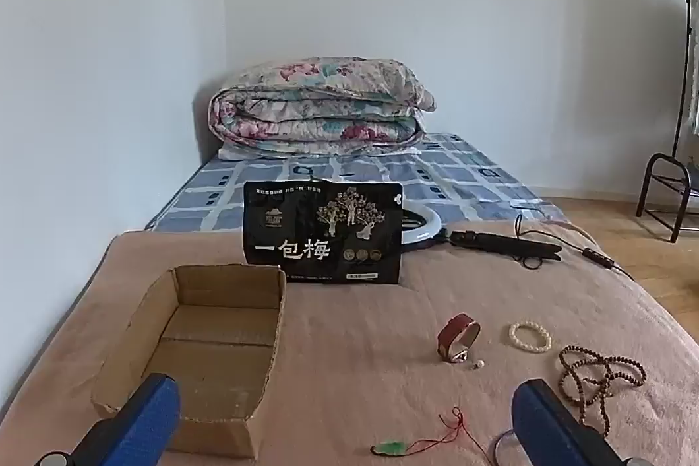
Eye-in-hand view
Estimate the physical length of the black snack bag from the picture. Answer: 23.5 cm
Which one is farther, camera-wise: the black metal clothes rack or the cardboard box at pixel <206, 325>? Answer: the black metal clothes rack
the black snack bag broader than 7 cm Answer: yes
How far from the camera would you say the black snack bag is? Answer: 59.7 cm
